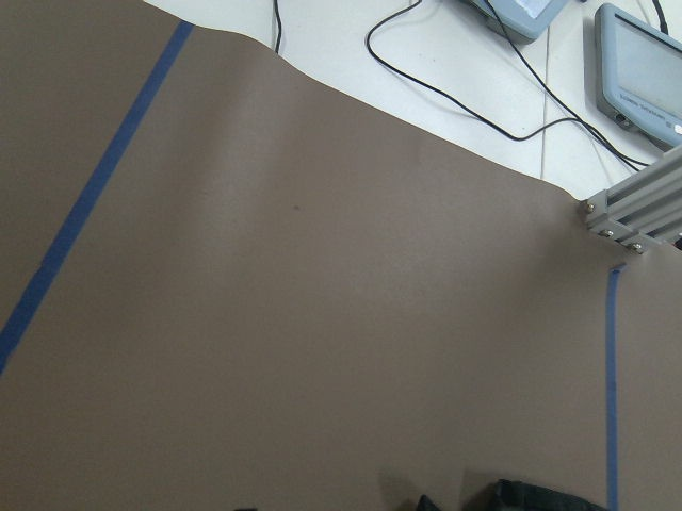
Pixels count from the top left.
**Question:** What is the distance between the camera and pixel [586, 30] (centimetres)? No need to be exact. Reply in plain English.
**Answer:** Pixel [586, 30] is at a depth of 77 cm.

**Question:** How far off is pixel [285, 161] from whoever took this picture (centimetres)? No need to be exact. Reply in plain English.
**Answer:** The camera is separated from pixel [285, 161] by 36 cm.

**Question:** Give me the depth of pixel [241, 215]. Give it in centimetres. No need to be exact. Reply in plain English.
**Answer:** The range from the camera to pixel [241, 215] is 33 cm.

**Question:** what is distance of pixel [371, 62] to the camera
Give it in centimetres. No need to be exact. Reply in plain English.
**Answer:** Along the camera's viewing axis, pixel [371, 62] is 58 cm out.

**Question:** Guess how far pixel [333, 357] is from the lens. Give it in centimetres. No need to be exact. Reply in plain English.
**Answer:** The camera is separated from pixel [333, 357] by 31 cm.

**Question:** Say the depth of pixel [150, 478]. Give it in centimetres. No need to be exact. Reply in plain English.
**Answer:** The distance between the camera and pixel [150, 478] comes out to 25 cm.

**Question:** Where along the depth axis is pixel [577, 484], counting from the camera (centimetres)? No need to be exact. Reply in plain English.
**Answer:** The estimated depth of pixel [577, 484] from the camera is 34 cm.

